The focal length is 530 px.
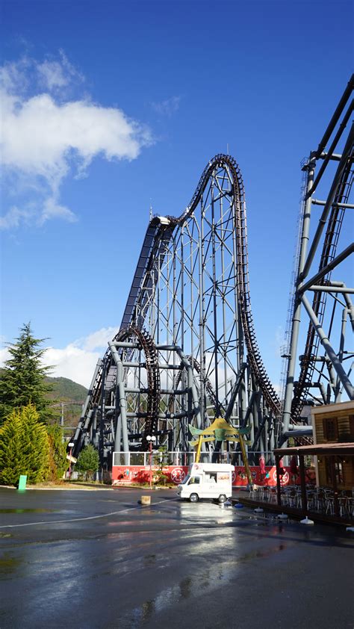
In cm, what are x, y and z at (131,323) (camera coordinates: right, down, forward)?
(-432, 81, 4991)

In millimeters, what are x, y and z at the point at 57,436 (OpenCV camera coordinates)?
(-8657, 8819, 38281)

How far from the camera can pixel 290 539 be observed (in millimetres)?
13477

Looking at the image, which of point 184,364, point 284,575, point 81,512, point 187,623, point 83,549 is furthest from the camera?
point 184,364

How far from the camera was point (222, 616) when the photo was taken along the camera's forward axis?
22.9 ft

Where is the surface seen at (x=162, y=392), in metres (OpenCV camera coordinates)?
(-1.14, 6.12, 41.53)

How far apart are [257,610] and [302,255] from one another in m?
22.8

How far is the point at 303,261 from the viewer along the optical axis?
92.3 feet

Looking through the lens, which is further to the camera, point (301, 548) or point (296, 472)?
point (296, 472)

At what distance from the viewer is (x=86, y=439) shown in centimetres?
5375

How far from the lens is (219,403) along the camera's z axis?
36.7 metres

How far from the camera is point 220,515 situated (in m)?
19.0

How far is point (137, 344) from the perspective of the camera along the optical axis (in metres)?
43.1

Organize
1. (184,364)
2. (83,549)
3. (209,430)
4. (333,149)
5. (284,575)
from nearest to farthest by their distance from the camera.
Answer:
(284,575) → (83,549) → (333,149) → (209,430) → (184,364)

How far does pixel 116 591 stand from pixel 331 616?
10.6 feet

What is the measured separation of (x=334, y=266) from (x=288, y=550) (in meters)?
13.6

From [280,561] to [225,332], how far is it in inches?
1019

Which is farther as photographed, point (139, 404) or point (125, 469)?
point (139, 404)

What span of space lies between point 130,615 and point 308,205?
24.8 metres

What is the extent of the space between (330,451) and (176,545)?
5836 millimetres

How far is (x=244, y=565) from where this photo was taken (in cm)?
1009

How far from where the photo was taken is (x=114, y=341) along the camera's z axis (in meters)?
49.0

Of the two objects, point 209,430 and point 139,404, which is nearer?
point 209,430
